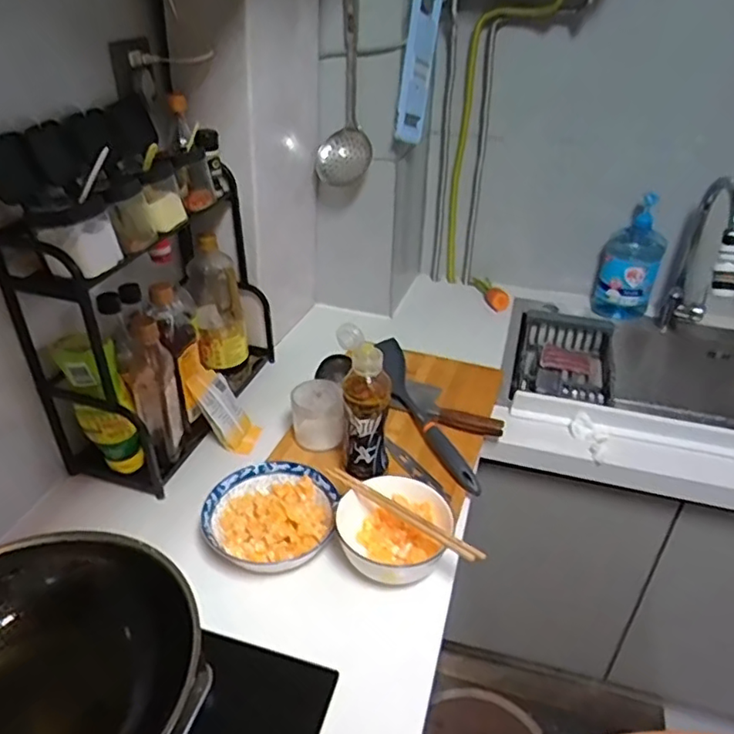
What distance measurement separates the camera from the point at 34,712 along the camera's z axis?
54.3 centimetres

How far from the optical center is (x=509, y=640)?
139.1cm

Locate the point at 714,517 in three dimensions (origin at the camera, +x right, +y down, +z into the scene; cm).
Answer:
(57.7, 25.1, 100.4)

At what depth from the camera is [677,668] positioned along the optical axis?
4.209ft

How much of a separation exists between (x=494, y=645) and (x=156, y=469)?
0.952m

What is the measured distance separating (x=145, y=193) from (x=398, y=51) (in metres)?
0.513

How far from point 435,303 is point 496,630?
0.774 meters

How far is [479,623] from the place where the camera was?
137.8 centimetres

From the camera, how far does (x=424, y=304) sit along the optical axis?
4.916ft

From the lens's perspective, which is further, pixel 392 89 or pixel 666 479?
pixel 392 89

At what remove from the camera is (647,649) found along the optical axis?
4.224 feet

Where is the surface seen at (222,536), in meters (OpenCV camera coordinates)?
(-0.191, 0.224, 0.798)

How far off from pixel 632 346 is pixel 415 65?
2.450ft

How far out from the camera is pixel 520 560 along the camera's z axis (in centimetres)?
123.6

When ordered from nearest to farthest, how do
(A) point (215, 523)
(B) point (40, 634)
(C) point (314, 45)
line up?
(B) point (40, 634) → (A) point (215, 523) → (C) point (314, 45)

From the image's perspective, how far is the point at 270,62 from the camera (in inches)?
38.15

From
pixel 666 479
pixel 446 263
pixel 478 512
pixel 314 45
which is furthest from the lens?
pixel 446 263

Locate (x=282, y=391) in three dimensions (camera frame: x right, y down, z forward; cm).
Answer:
(-19.3, 5.6, 138.4)

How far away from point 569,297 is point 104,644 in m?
1.190

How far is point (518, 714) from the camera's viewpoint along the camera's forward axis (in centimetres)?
139.2

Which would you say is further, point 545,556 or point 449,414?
point 545,556

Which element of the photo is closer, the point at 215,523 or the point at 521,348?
the point at 215,523

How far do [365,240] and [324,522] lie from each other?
64.7 cm
